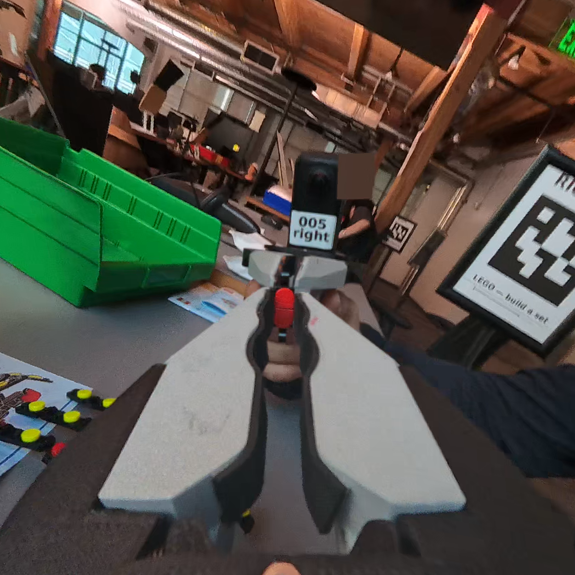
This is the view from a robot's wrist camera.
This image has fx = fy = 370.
<question>So how far away from us is the green bin located at 59,222 in this picture?
a. 54.1 cm
b. 19.6 cm
c. 32.5 cm</question>
<answer>c. 32.5 cm</answer>
<question>From where the camera is, is pixel 435,452 the more distant one compared to the framed sign located at 555,251?
a. Yes
b. No</question>
<answer>b. No</answer>
<question>Compare the depth of pixel 243,471 and pixel 184,359. Which is farther?
a. pixel 243,471
b. pixel 184,359</question>
<answer>b. pixel 184,359</answer>
<question>Say the depth of pixel 541,169.
a. 137.3 cm
b. 69.2 cm</question>
<answer>b. 69.2 cm</answer>
